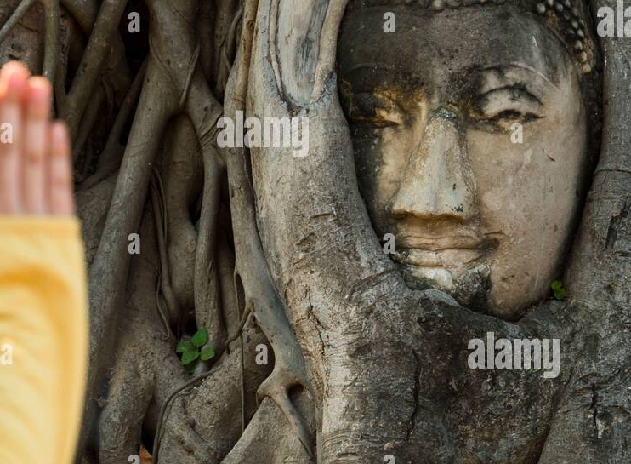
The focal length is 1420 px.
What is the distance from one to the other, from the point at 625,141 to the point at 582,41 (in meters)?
0.28

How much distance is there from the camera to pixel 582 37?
12.0ft

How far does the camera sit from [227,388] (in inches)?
165

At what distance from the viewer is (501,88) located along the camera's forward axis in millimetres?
3498

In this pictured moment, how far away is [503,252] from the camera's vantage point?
11.6 ft

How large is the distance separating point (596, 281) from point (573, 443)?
0.41m

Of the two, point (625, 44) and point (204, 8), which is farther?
point (204, 8)

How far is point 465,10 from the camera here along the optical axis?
352 cm

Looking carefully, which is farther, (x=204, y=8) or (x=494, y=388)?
(x=204, y=8)

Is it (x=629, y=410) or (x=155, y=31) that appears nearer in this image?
(x=629, y=410)

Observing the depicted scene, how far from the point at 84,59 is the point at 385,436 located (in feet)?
5.66

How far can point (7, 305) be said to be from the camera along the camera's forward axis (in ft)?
3.82

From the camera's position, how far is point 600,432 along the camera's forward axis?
3444 millimetres

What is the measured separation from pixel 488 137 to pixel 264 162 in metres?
0.57

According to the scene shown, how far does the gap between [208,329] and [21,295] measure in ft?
10.5

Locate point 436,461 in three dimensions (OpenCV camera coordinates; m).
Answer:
(0.28, 0.54, 3.37)

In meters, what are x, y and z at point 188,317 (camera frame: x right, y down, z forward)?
(-0.40, 0.27, 4.49)

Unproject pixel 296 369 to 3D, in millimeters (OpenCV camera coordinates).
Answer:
(-51, 367, 3812)

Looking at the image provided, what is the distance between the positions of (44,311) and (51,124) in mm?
163

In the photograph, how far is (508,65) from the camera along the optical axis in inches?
138

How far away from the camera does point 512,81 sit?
11.5 ft
